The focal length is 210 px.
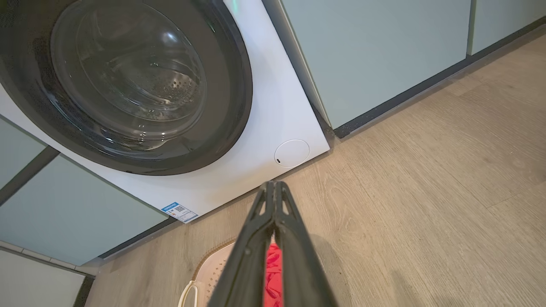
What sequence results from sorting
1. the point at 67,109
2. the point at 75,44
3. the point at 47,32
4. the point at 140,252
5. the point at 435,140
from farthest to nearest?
the point at 140,252 > the point at 435,140 > the point at 67,109 > the point at 75,44 > the point at 47,32

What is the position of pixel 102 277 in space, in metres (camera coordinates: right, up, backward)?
(-0.774, -0.570, -0.918)

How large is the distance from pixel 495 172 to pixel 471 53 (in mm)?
370

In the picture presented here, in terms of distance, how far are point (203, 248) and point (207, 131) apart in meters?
0.427

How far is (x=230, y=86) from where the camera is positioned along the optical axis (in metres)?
0.448

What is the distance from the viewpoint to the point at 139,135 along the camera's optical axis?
1.726 feet

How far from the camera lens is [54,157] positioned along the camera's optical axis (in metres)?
0.524

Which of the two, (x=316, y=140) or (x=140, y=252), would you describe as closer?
(x=316, y=140)

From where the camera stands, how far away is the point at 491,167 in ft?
1.464

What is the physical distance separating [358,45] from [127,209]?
859 millimetres

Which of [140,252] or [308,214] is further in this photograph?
[140,252]

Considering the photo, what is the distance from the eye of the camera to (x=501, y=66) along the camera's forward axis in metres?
0.586

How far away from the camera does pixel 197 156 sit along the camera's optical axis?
0.552 m

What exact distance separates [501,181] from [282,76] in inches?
20.72

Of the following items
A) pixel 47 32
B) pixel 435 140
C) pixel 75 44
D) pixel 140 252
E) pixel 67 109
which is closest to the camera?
pixel 47 32

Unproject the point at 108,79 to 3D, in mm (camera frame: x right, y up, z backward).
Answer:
(-354, 160, -441)

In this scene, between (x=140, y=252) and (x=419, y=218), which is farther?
(x=140, y=252)

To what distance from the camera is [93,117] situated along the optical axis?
473 millimetres

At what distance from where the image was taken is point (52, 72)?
39.5 centimetres

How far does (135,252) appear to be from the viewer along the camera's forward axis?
894mm

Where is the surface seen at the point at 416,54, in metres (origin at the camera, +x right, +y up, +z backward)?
(0.381, 0.261, -0.536)

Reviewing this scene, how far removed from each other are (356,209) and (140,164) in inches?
22.73

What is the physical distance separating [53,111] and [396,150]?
84.2 centimetres
